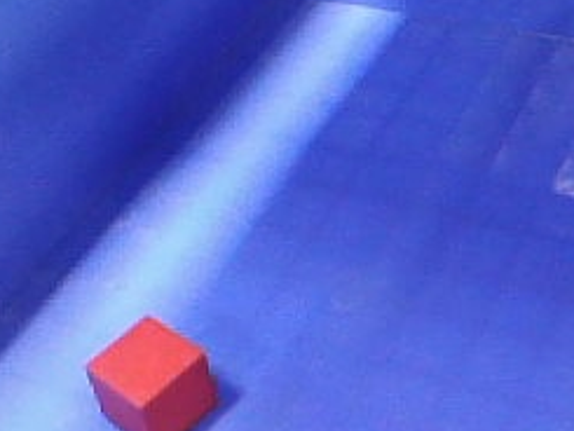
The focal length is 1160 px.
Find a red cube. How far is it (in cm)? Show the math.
Position in the image: (153, 380)
Opposite edges: (117, 340), (193, 426)
Span in pixels = √((193 - 117)² + (426 - 340)²) = 115 px
Actual span ≈ 4.7 cm
Depth = focal length · actual span / span in pixels = 1160 · 4.7 / 115 = 47.4 cm
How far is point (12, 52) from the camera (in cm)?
51.7
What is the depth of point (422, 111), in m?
0.62
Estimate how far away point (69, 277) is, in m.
0.56
